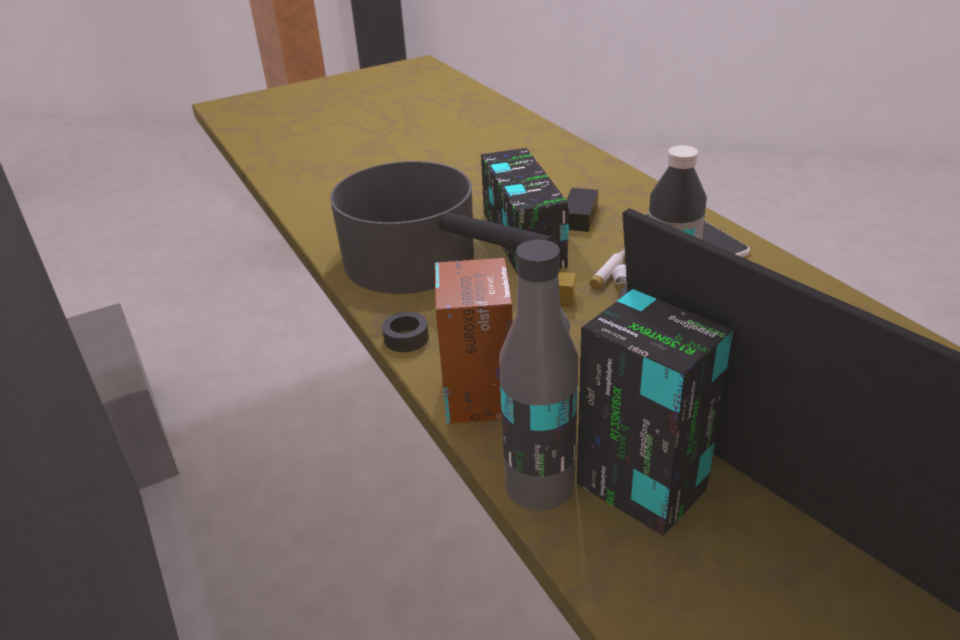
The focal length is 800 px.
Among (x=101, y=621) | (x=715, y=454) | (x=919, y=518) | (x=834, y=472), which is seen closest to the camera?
(x=919, y=518)

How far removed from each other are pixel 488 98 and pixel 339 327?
1.174 metres

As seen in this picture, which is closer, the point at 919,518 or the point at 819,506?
the point at 919,518

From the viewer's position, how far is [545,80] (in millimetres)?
3442

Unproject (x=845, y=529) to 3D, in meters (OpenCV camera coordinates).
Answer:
(0.281, 0.161, 0.613)

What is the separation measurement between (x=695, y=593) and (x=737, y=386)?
16.0cm

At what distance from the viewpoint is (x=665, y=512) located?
616 mm

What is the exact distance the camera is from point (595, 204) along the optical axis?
1074 mm

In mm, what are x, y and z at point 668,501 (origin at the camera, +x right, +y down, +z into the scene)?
(144, 139, 609)

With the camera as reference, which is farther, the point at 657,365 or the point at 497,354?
the point at 497,354

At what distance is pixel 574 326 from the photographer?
87.2cm

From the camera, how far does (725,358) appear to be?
58.6 centimetres

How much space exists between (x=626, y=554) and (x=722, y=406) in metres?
0.144

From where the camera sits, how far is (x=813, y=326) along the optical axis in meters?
0.527

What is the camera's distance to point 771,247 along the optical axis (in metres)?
0.989

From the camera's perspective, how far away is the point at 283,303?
2598mm

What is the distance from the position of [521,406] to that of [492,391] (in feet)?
0.438
